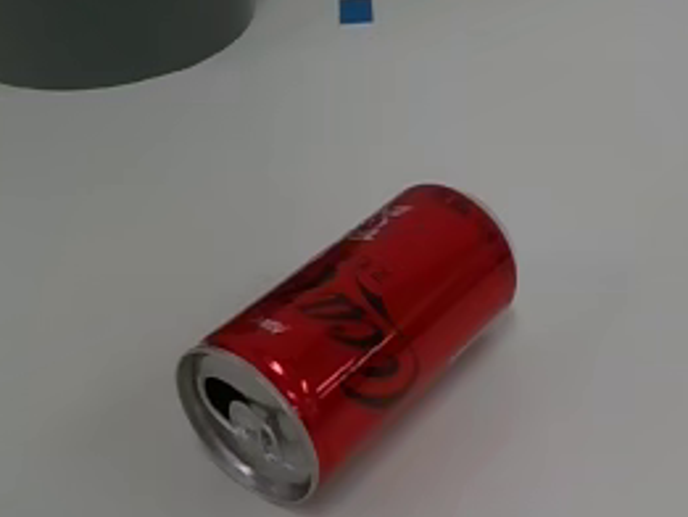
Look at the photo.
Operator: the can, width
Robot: 5.0 centimetres
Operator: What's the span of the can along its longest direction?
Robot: 11.3 centimetres
